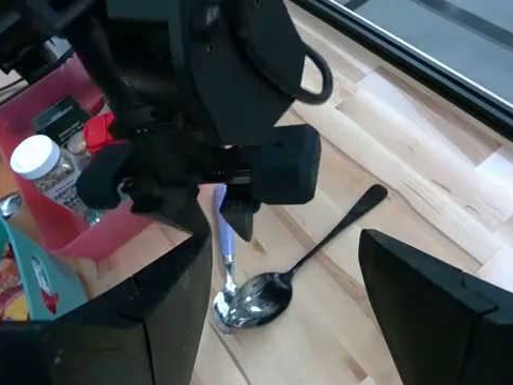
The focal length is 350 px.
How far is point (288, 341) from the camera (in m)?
0.322
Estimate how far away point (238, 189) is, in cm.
25.2
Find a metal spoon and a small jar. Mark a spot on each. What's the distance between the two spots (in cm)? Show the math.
Metal spoon: pixel (260, 303), depth ~ 32.3 cm
Small jar: pixel (42, 162), depth ~ 33.6 cm
Gap across the image ~ 24.9 cm
Depth gap = 33.6 - 32.3 = 1.3 cm
Distance = sqrt(gap across the image**2 + depth gap**2) = sqrt(24.9**2 + 1.3**2) = 24.9 cm
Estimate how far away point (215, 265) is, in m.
0.369
